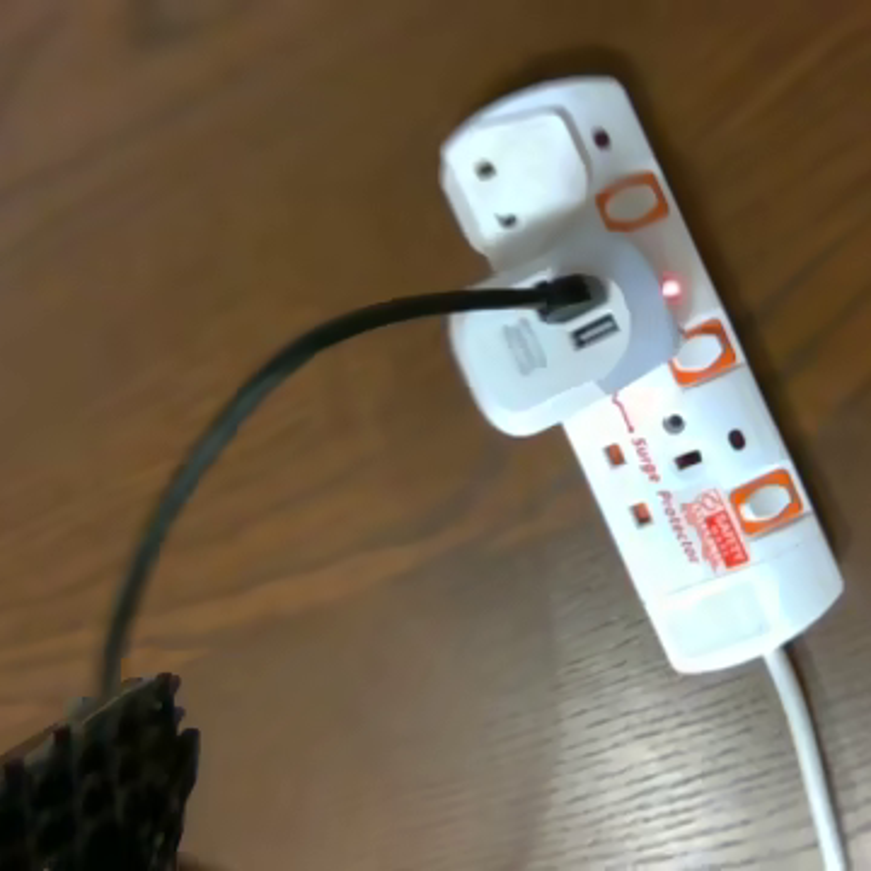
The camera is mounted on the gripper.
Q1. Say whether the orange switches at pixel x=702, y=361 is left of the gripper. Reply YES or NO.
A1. NO

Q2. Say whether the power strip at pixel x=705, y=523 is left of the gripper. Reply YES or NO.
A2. NO

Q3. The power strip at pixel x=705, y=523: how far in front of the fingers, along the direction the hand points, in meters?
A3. 0.156 meters

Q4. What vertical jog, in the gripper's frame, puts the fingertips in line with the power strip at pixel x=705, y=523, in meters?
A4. down 0.067 meters

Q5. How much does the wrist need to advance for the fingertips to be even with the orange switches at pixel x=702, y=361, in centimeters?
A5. 17.4 centimeters

